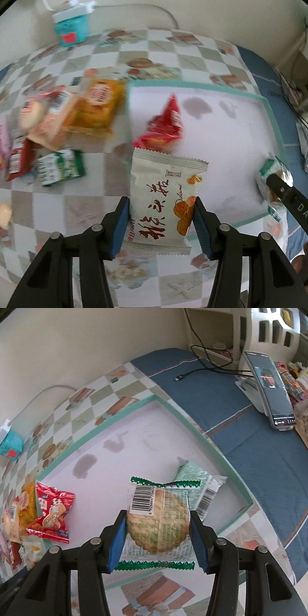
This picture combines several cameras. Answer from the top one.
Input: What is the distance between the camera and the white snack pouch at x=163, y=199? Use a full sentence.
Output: The z-distance from the camera to the white snack pouch at x=163, y=199 is 10.4 centimetres.
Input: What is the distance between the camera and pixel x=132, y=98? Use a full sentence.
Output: The z-distance from the camera to pixel x=132, y=98 is 21.8 centimetres.
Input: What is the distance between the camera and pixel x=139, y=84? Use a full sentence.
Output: The z-distance from the camera to pixel x=139, y=84 is 21.0 centimetres.
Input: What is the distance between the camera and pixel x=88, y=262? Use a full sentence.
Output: The z-distance from the camera to pixel x=88, y=262 is 4.7 centimetres.
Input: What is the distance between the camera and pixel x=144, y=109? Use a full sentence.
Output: The z-distance from the camera to pixel x=144, y=109 is 22.0 centimetres.
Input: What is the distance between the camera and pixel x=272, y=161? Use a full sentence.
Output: The z-distance from the camera to pixel x=272, y=161 is 19.8 centimetres.
